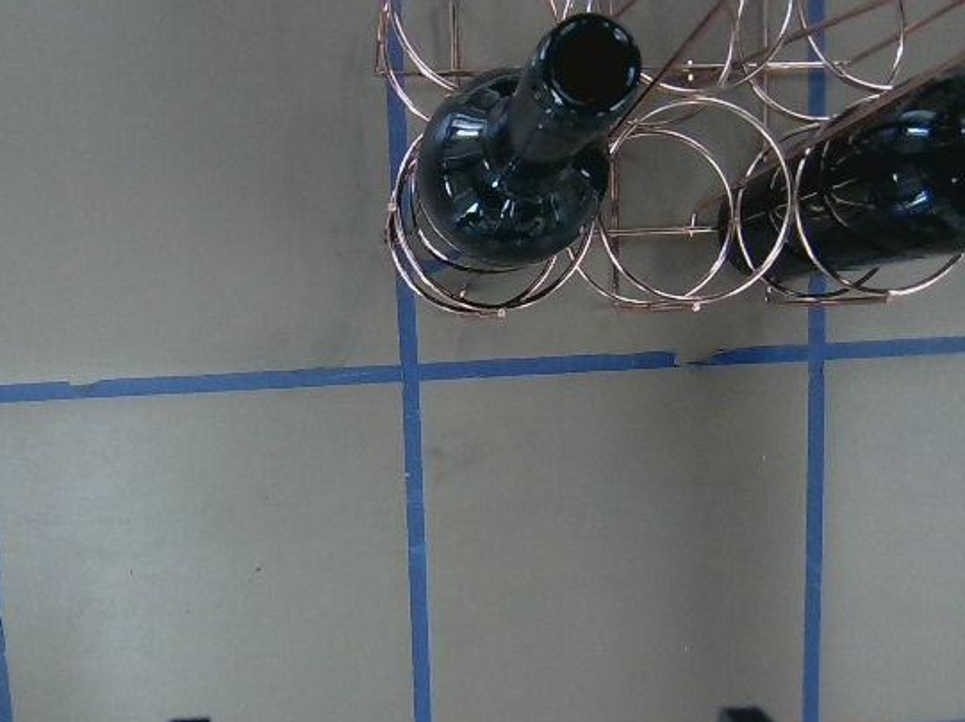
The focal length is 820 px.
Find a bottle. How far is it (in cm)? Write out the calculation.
Position in the image: (511, 179)
Opposite edges: (490, 72), (590, 221)
Size in the image = √((590 - 490)² + (221 - 72)²) = 179 px
Real size ≈ 6.4 cm
Distance from the camera = focal length · real size / size in the image = 820 · 6.4 / 179 = 29.3 cm
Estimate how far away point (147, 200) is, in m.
0.45
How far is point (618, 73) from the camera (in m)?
0.21
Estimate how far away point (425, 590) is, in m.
0.48
